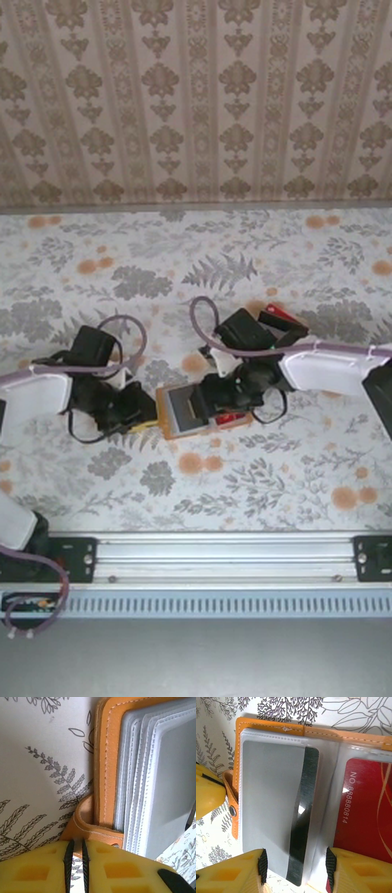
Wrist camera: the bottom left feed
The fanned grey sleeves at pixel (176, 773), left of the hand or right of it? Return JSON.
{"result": "right"}

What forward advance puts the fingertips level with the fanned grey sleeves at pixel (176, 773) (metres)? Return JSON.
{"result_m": 0.016}

